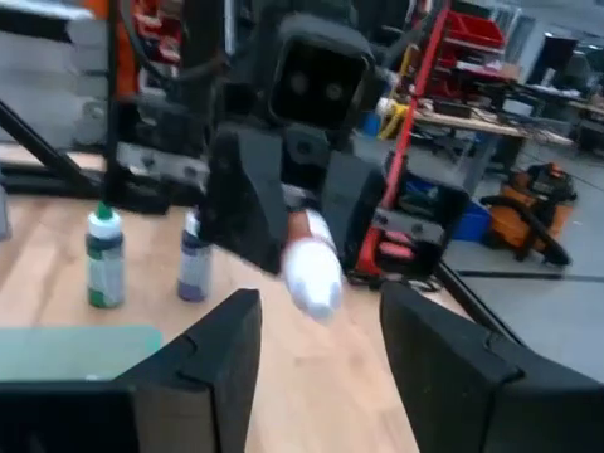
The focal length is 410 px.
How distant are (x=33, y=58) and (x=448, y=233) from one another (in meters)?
3.89

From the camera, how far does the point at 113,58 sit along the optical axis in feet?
6.99

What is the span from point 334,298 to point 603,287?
299.2 cm

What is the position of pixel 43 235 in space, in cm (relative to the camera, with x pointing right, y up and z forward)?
(-30.8, -1.1, 46.6)

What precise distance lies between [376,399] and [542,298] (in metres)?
2.21

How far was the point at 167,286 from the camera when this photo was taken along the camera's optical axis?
1.442ft

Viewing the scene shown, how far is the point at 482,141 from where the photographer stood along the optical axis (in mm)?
2870

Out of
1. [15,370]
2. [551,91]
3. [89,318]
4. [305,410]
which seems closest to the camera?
[15,370]

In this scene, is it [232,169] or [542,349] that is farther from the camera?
[542,349]

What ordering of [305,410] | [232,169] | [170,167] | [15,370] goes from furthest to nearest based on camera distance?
[305,410] > [15,370] > [170,167] > [232,169]

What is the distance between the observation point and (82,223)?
1.661ft

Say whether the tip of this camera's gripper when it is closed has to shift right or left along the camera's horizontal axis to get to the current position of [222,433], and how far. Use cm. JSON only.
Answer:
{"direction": "left", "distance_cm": 1.8}

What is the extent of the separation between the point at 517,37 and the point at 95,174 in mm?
5244

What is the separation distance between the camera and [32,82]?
321.0 centimetres

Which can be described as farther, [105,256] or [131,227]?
[131,227]

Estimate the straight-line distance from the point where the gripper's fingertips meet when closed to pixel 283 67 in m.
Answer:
0.14

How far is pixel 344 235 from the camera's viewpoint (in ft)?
0.57

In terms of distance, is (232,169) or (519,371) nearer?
(519,371)

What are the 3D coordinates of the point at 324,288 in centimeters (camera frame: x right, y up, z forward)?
(0.6, -1.7, 11.0)

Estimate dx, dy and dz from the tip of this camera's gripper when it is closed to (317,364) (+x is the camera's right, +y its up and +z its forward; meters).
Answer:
(0.010, -0.114, 0.283)

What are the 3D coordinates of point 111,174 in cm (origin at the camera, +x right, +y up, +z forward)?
(-10.0, 2.7, 20.8)

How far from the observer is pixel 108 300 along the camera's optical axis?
384mm

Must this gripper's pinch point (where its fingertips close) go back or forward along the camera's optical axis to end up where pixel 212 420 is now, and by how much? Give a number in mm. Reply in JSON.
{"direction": "back", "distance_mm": 53}

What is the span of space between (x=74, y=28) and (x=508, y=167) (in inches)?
132.14

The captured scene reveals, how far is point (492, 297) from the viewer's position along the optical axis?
6.903ft

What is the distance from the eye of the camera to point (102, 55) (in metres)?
2.20

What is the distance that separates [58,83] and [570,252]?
4.03 meters
